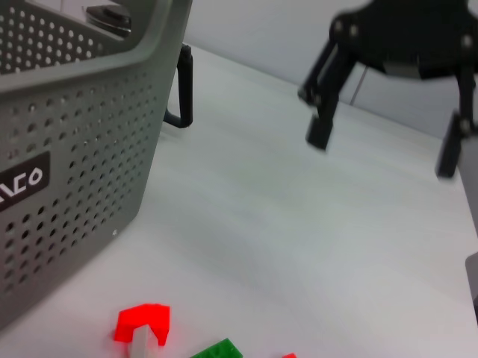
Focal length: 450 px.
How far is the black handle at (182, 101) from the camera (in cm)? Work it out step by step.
Real size ≈ 7.8 cm
Opposite edges: (176, 127), (193, 59)
Size in pixels = sqrt((193 - 176)^2 + (127 - 59)^2) = 70 px
Distance = focal length * real size / size in pixels = 450 * 7.8 / 70 = 50.1 cm
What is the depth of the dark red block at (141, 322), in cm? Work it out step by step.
Real size ≈ 3.1 cm
Opposite edges: (117, 320), (169, 326)
Size in pixels = sqrt((169 - 117)^2 + (326 - 320)^2) = 52 px
Distance = focal length * real size / size in pixels = 450 * 3.1 / 52 = 26.8 cm
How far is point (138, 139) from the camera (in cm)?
31.0
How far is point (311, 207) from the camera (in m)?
0.492
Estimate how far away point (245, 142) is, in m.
0.592
